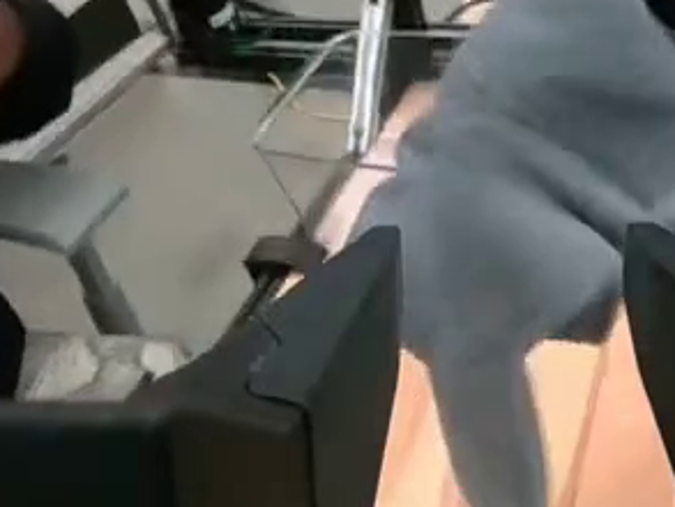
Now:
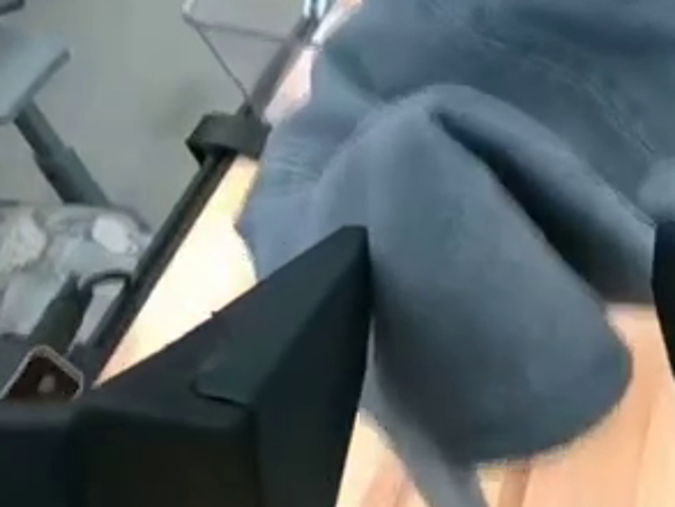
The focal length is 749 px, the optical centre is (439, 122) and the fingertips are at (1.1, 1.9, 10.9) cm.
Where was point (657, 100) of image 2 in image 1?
[665, 150]
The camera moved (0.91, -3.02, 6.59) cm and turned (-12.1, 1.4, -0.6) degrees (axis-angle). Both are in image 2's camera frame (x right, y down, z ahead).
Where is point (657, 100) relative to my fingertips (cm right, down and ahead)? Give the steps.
In image 1: (665, 150)
Lens distortion: small
Corrected for the turn = (665, 150) rotated by (12.1, -1.4, 0.6) degrees = (649, -7)
Shift in y = -7 − 100 = -107 px
Pixels from centre = -7 − 122 = -129 px
Depth = (focal length × move down − pixels from centre × move ahead) / shift = (749 × (-3.02) − (-129) × 6.59) / (-107) = (-2261.98 − (-850.11)) / (-107) = -1411.87 / (-107) = 13.2 cm
Right of the camera = (x − centre x) × depth / focal length = (657 − 439) × 13.2 / 749 = 3.8 cm
Down from the camera = (y − centre y) × depth / focal length = (100 − 122) × 13.2 / 749 = -0.4 cm
Offset = (right, down, depth) − fingertips = (3.8, -0.4, 13.2) − (1.1, 1.9, 10.9) = (2.7, -2.3, 2.3) cm
Between the fingers? no
